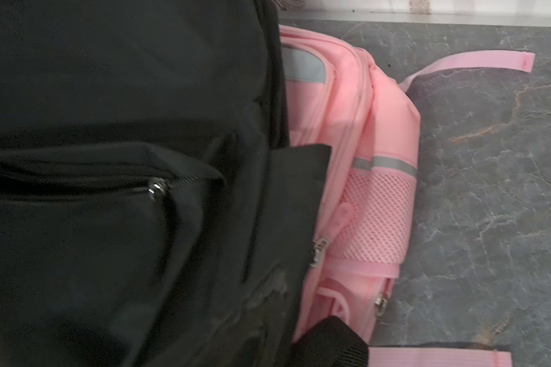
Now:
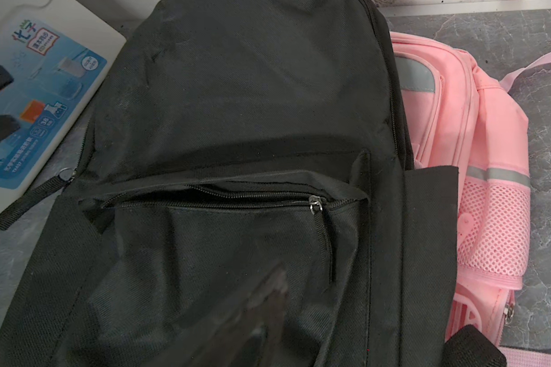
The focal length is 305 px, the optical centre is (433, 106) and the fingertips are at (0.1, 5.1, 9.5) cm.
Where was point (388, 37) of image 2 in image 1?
[276, 23]
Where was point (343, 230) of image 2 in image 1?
[185, 212]
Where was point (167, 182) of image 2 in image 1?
out of view
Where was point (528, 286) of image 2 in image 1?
[410, 279]
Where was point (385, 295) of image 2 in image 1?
[224, 281]
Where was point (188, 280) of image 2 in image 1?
out of view
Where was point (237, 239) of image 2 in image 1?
[43, 236]
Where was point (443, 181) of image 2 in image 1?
[311, 159]
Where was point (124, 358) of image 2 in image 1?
out of view
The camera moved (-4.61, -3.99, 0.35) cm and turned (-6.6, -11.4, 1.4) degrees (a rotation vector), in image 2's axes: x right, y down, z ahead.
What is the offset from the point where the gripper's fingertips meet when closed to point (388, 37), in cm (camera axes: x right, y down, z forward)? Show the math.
Match in image 1: (276, 23)
Lens distortion: small
With the camera's turn undone = (276, 23) rotated by (6.6, 11.4, -1.4) degrees = (340, -5)
Disparity in x = 340 − 388 = -48 px
Pixels from centre = 340 − 433 = -93 px
Depth = (focal length × move right − pixels from centre × move ahead) / disparity = (305 × (-4.61) − (-93) × 0.35) / (-48) = (-1406.05 − (-32.55)) / (-48) = -1373.5 / (-48) = 28.6 cm
Right of the camera ≈ -4.2 cm
Down from the camera ≈ -6.2 cm
Offset = (right, down, depth) − fingertips = (-4.2, -6.2, 28.6) − (0.1, 5.1, 9.5) = (-4.3, -11.3, 19.1) cm
Between the fingers? no
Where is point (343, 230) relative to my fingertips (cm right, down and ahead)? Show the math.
Match in image 1: (185, 212)
Lens distortion: small
With the camera's turn undone = (185, 212) rotated by (6.6, 11.4, -1.4) degrees = (280, 168)
Disparity in x = 280 − 343 = -63 px
Pixels from centre = 280 − 433 = -153 px
Depth = (focal length × move right − pixels from centre × move ahead) / disparity = (305 × (-4.61) − (-153) × 0.35) / (-63) = (-1406.05 − (-53.55)) / (-63) = -1352.5 / (-63) = 21.5 cm
Right of the camera ≈ -6.4 cm
Down from the camera ≈ 8.2 cm
Offset = (right, down, depth) − fingertips = (-6.4, 8.2, 21.5) − (0.1, 5.1, 9.5) = (-6.5, 3.1, 12.0) cm
Between the fingers? no
